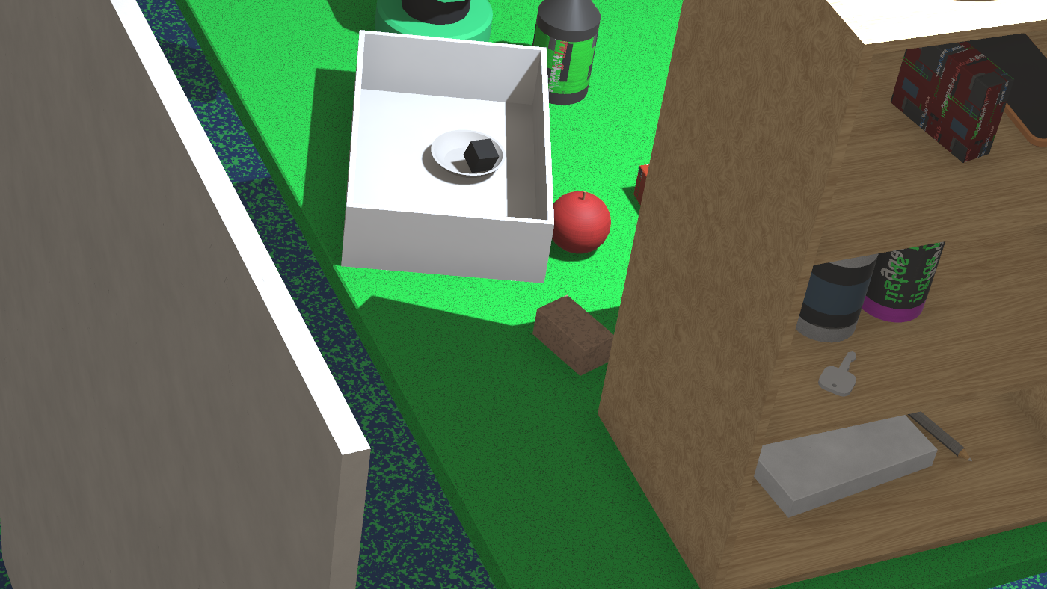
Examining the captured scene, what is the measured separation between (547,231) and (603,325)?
0.106 metres

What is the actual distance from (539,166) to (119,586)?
61.6 cm

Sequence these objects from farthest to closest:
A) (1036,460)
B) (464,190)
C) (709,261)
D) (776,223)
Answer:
(464,190)
(1036,460)
(709,261)
(776,223)

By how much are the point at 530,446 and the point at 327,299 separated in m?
1.581

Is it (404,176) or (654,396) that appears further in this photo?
(404,176)

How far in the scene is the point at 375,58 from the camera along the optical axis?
225.0 cm

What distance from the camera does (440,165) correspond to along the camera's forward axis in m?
2.167

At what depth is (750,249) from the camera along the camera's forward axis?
5.285 ft

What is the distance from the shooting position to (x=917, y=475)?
75.64 inches

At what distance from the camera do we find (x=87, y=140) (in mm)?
1920

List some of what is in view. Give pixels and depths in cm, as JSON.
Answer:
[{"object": "bowl", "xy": [455, 149], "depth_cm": 220.7}, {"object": "box", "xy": [953, 96], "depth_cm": 163.5}]

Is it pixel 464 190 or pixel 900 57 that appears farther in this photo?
pixel 464 190

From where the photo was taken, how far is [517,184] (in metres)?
2.182

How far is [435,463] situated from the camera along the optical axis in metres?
1.888

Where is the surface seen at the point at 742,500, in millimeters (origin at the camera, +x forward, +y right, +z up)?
(1704, 177, -167)

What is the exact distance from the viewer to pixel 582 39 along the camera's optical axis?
2253 millimetres

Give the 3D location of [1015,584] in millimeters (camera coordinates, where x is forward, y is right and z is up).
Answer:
(3152, 738, -434)

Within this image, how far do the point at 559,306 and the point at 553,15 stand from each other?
0.395m
